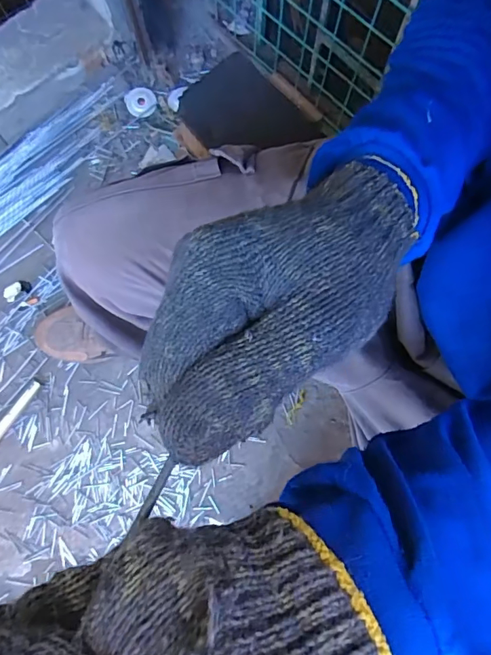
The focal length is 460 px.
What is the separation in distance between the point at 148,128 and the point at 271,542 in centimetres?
92.9

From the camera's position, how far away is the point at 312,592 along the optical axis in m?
0.117

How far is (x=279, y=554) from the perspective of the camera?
12.5 centimetres

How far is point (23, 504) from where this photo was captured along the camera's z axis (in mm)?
824

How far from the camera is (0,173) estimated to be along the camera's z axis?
900mm

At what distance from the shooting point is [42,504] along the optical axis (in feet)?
2.701

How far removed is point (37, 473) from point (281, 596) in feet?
2.757

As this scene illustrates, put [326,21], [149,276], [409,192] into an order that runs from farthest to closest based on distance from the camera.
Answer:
[326,21] > [149,276] > [409,192]

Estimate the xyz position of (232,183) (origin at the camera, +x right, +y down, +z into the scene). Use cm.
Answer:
(-1.1, -12.1, 38.7)

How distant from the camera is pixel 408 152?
0.683ft

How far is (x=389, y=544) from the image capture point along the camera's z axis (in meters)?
0.138

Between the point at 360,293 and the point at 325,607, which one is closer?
the point at 325,607

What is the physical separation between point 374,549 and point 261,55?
0.973 metres

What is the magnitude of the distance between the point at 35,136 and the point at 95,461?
643 millimetres

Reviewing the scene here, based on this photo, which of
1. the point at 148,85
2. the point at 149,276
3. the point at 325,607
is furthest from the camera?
the point at 148,85

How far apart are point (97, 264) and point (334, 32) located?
594 mm

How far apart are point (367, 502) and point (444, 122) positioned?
0.634 ft

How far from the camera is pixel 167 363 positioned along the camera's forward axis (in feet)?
0.520

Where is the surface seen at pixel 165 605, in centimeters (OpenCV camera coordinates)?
(-1.8, 6.4, 10.6)

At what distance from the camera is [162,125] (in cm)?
91.1

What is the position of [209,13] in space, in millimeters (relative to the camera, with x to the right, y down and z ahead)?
(-72, -636, 931)

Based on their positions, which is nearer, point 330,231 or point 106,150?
point 330,231
